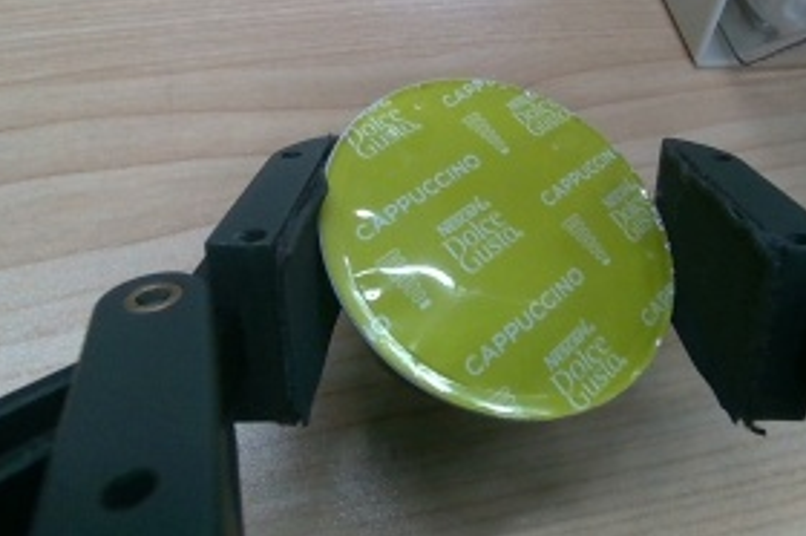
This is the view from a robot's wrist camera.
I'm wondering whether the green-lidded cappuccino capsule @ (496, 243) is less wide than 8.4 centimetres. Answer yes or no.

Yes.

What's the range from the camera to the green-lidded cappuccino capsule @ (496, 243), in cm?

~7.7 centimetres.

